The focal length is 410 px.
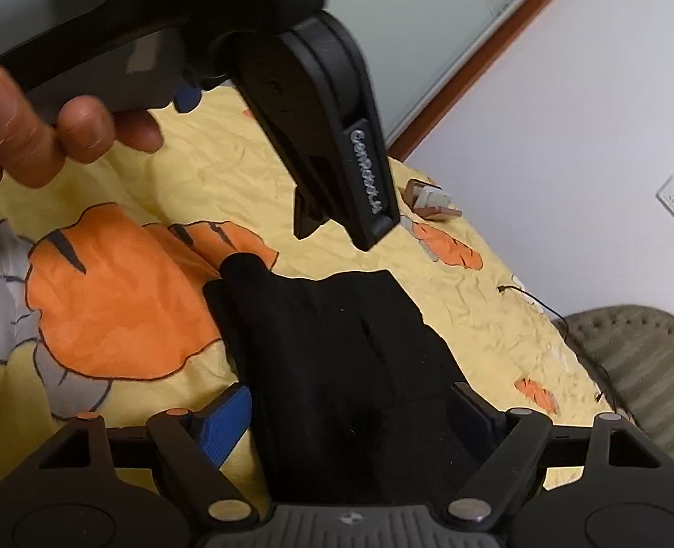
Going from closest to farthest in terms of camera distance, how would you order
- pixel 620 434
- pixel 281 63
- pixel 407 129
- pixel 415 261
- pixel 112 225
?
1. pixel 620 434
2. pixel 281 63
3. pixel 112 225
4. pixel 415 261
5. pixel 407 129

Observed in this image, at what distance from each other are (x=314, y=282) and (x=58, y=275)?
0.158 metres

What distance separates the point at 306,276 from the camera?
270mm

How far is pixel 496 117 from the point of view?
3.921ft

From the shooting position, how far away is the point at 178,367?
0.159 meters

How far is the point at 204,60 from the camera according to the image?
0.118 metres

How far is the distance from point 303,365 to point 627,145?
1257 millimetres

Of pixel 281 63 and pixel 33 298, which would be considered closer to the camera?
pixel 281 63

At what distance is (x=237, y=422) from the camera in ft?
0.385

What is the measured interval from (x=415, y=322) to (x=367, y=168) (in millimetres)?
185

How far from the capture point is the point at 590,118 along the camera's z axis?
1021 mm

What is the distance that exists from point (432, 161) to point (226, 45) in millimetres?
1302

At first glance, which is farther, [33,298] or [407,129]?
[407,129]

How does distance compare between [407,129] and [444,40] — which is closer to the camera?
[444,40]

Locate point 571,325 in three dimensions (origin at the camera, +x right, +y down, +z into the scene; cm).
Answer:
(68.1, 14.2, 104.3)

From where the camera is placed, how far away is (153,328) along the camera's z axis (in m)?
0.162

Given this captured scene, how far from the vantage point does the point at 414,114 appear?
4.213ft

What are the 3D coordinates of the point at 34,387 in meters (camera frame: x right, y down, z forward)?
(-0.108, 0.038, 0.111)

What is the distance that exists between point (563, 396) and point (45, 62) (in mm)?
611

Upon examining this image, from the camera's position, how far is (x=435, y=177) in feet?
4.326

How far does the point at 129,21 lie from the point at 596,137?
130.5cm

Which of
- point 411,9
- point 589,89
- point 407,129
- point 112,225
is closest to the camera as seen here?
point 112,225

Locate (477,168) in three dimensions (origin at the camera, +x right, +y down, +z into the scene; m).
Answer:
(0.450, -0.347, 1.240)
